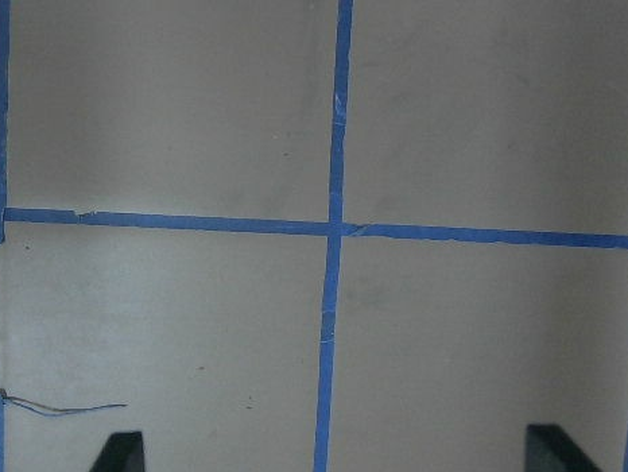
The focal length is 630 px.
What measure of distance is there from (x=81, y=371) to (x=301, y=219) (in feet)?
0.667

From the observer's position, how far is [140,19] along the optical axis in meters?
0.440

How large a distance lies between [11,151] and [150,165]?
0.102m

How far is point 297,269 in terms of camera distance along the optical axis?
0.470m

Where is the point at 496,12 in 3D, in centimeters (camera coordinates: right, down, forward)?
(13.1, -16.1, 45.3)

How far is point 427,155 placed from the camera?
0.464 metres

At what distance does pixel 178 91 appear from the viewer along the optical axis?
1.471 ft

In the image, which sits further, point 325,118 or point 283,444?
point 283,444

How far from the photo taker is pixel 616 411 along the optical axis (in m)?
0.498

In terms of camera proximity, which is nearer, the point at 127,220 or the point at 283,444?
the point at 127,220

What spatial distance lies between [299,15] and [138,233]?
198mm

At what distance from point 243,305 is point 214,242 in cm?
5.2

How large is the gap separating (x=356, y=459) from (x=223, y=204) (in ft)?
0.729

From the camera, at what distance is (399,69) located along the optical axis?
455 millimetres

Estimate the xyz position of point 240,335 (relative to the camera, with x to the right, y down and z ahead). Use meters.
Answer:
(-0.056, 0.075, 0.475)

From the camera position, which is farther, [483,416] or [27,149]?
[483,416]

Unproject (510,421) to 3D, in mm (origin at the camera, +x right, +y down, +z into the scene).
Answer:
(150, 142, 495)

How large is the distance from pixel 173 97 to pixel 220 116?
0.037 m

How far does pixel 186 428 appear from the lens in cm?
48.3

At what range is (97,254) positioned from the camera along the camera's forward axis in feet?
1.512

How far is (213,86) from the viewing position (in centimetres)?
44.9
